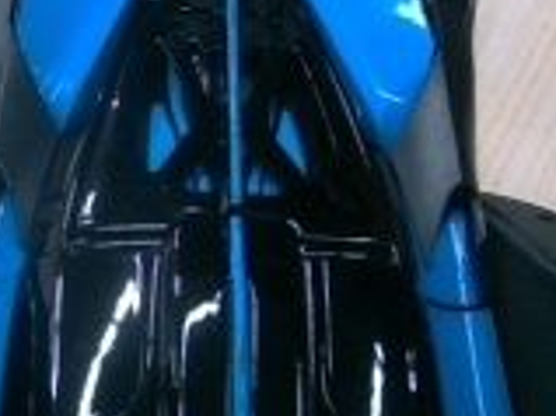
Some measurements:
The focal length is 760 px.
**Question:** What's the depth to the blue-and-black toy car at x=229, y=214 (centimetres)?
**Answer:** Close to 8.0 centimetres.

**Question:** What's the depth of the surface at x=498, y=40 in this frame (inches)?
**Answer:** Depth: 5.7 inches.

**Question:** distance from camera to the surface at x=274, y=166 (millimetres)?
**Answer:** About 84 millimetres.

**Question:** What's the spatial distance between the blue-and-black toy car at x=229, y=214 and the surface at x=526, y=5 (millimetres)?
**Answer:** Estimated: 95 millimetres.

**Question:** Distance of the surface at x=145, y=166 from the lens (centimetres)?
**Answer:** Approximately 8.3 centimetres.

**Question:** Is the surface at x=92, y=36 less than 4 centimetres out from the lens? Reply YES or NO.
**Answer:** NO.

